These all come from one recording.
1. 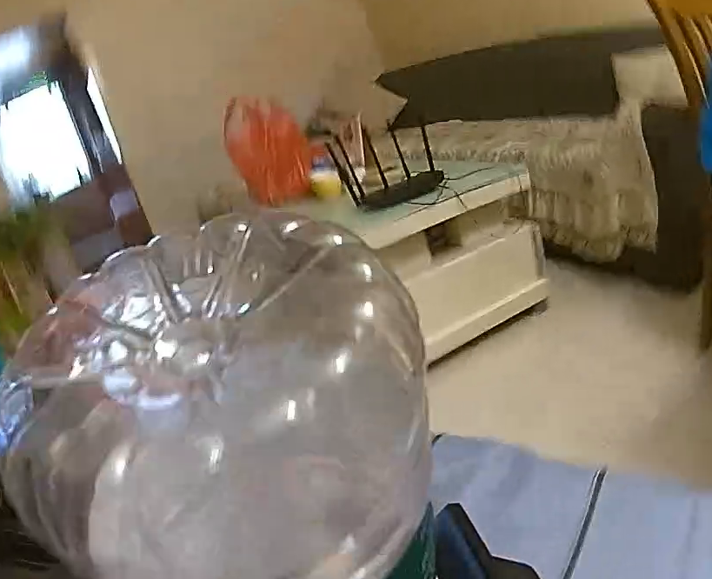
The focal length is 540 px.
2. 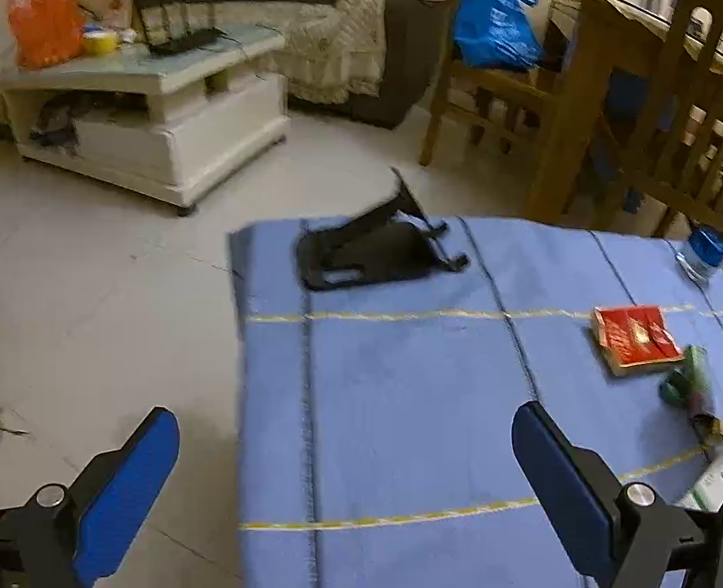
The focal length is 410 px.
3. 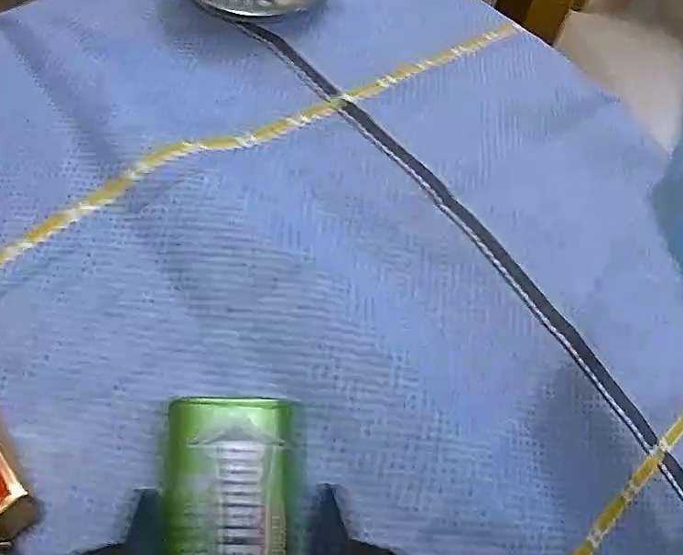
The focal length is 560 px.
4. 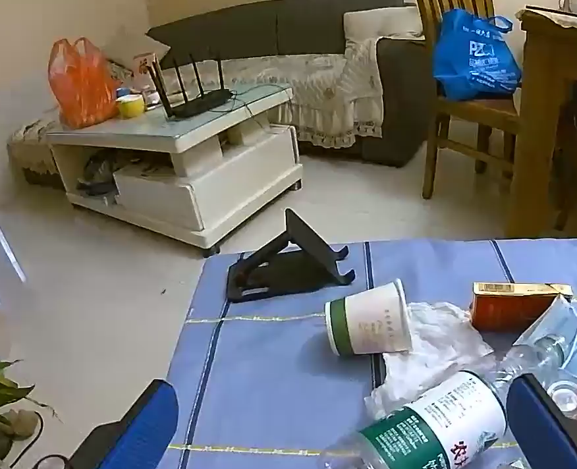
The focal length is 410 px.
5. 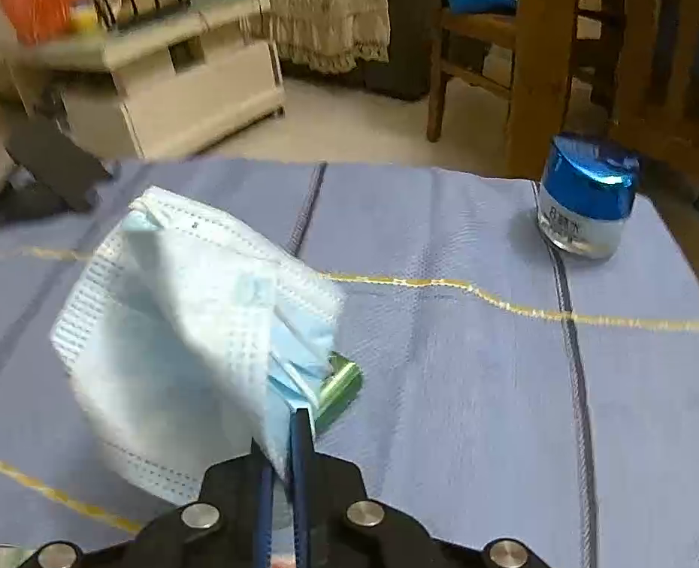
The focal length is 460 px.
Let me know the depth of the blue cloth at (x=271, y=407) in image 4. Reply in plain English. From where the picture was taken, the blue cloth at (x=271, y=407) in image 4 is about 0.33 m away.
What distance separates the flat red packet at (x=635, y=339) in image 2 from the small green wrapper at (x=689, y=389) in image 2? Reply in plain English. Between the flat red packet at (x=635, y=339) in image 2 and the small green wrapper at (x=689, y=389) in image 2, the distance is 0.07 m.
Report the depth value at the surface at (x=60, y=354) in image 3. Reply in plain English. The camera is separated from the surface at (x=60, y=354) in image 3 by 0.13 m.
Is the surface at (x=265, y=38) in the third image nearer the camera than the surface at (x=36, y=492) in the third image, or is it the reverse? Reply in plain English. Of the surface at (x=265, y=38) in the third image and the surface at (x=36, y=492) in the third image, the lower depth value goes to the surface at (x=36, y=492) in the third image.
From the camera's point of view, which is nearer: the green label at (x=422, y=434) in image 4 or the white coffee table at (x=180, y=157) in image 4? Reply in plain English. Depth-wise, of the green label at (x=422, y=434) in image 4 and the white coffee table at (x=180, y=157) in image 4, the nearer is the green label.
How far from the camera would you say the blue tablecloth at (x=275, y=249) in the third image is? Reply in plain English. Measured from the camera, the blue tablecloth at (x=275, y=249) in the third image is 0.16 m away.
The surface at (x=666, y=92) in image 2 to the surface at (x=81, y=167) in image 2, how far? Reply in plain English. Measured point to point, the surface at (x=666, y=92) in image 2 and the surface at (x=81, y=167) in image 2 are 1.72 m apart.
